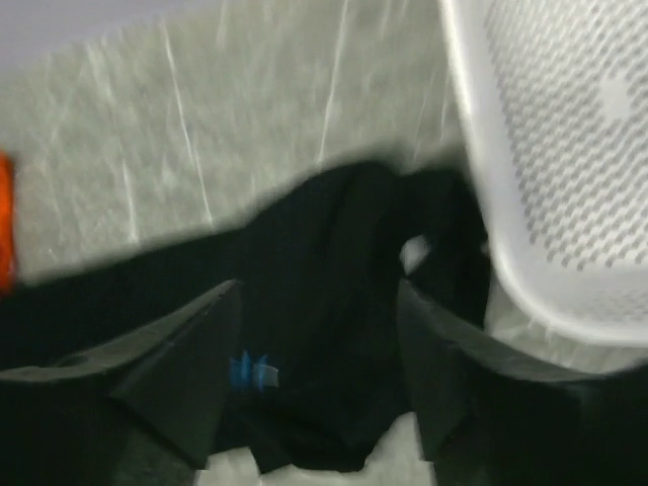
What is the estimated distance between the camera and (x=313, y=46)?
414 millimetres

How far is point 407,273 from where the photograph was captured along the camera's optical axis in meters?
0.37

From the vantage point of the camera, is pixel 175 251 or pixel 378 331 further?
pixel 175 251

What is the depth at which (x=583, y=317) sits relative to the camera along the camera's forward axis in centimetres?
26.5

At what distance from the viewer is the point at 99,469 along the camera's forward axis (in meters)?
0.07

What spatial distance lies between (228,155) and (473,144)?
0.900ft

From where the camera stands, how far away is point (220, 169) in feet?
1.48

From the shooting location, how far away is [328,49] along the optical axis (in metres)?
0.41

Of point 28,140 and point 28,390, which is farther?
point 28,140

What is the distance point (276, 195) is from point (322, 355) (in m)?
0.17

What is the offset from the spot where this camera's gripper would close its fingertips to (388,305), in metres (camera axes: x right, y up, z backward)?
(0.058, -0.042, -0.227)

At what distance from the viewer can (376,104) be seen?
39.3 cm

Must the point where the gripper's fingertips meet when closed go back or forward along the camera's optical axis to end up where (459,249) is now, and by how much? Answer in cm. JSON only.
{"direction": "forward", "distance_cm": 20.3}

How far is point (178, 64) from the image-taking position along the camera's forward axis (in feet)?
1.54

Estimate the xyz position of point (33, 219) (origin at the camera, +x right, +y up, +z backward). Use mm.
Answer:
(-415, 31, -547)

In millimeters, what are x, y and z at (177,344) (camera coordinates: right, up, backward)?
(-36, -24, -91)

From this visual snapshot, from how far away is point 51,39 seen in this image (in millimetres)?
519

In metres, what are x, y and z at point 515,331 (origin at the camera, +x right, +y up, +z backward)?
(0.163, -0.080, -0.351)

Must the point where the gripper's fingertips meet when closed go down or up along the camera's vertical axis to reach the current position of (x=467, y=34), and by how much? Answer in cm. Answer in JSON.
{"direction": "up", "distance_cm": 17.0}

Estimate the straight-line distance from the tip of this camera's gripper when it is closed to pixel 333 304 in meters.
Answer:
0.24

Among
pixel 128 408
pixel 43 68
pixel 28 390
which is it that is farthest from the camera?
pixel 43 68

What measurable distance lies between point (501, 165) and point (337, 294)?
7.51 inches

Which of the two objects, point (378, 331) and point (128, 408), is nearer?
point (128, 408)

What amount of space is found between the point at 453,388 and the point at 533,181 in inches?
12.26

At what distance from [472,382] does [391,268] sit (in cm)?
30.3

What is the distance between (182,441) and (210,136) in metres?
0.41

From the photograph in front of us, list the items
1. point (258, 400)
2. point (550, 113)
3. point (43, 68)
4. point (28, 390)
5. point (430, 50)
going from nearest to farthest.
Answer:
point (28, 390)
point (550, 113)
point (430, 50)
point (258, 400)
point (43, 68)
